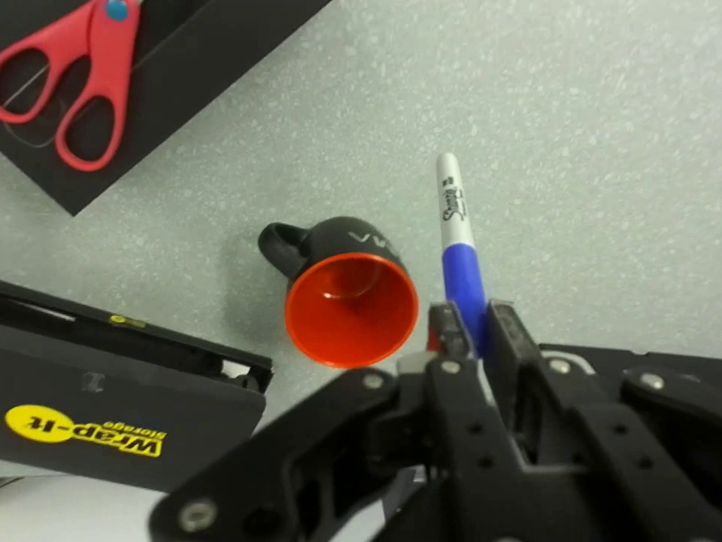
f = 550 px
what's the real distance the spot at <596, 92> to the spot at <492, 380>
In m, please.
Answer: roughly 0.318 metres
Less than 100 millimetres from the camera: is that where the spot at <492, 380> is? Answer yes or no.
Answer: no
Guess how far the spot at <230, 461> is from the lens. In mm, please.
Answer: roughly 96 millimetres
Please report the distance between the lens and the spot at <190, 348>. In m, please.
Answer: roughly 0.443 metres
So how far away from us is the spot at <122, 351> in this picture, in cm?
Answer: roughly 42.4 centimetres
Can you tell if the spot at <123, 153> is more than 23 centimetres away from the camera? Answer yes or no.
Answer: yes
